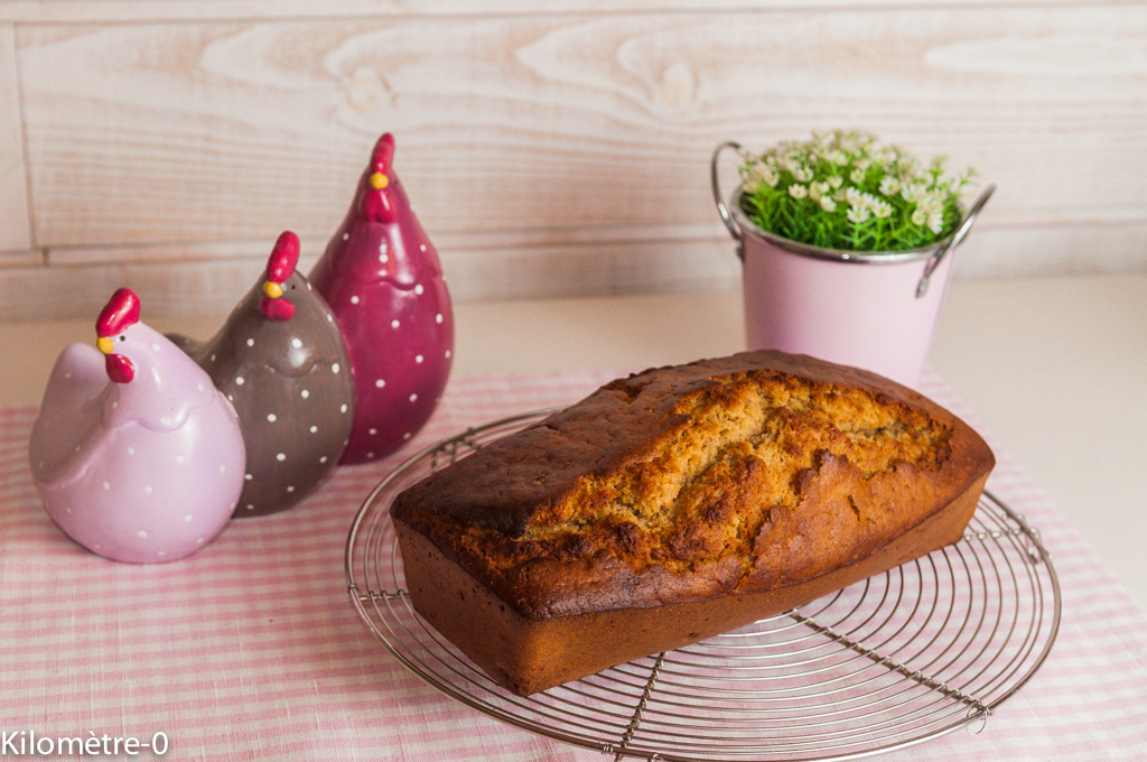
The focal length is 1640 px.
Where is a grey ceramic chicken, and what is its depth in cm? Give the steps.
Pixel: (281, 382)
Edges: (279, 238), (288, 507)
Size in pixels = √((288 - 279)² + (507 - 238)²) = 269 px
Physical size ≈ 12.1 cm
Depth = focal length × physical size / size in pixels = 1640 × 12.1 / 269 = 73.8 cm
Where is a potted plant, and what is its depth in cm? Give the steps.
Pixel: (847, 248)
Edges: (734, 142), (932, 337)
Size in pixels = √((932 - 734)² + (337 - 142)²) = 278 px
Physical size ≈ 14.3 cm
Depth = focal length × physical size / size in pixels = 1640 × 14.3 / 278 = 84.4 cm
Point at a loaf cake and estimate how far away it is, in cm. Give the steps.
Pixel: (680, 512)
Edges: (410, 581), (978, 438)
Size in pixels = √((978 - 410)² + (581 - 438)²) = 586 px
Physical size ≈ 24.6 cm
Depth = focal length × physical size / size in pixels = 1640 × 24.6 / 586 = 68.8 cm
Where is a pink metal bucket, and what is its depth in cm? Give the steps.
Pixel: (841, 294)
Edges: (745, 269), (938, 319)
Size in pixels = √((938 - 745)² + (319 - 269)²) = 199 px
Physical size ≈ 10.3 cm
Depth = focal length × physical size / size in pixels = 1640 × 10.3 / 199 = 84.9 cm
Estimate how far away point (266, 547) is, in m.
0.763
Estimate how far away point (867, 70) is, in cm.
99.1
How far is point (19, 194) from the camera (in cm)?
91.9
